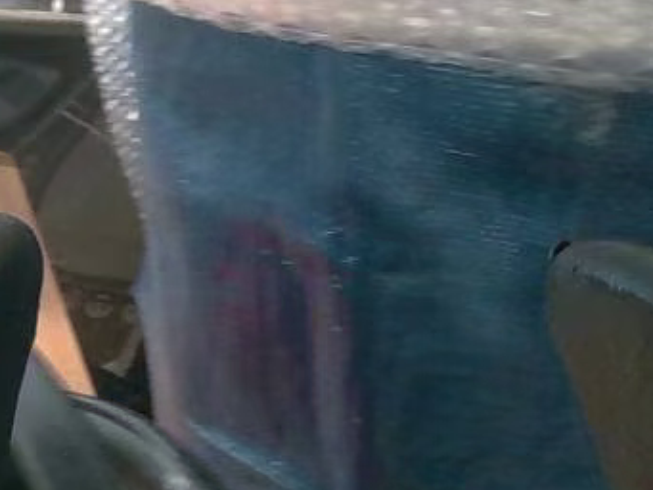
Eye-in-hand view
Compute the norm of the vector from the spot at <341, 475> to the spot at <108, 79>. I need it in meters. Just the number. 0.189
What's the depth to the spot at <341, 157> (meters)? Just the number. 0.229
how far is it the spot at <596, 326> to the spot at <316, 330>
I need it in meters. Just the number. 0.186
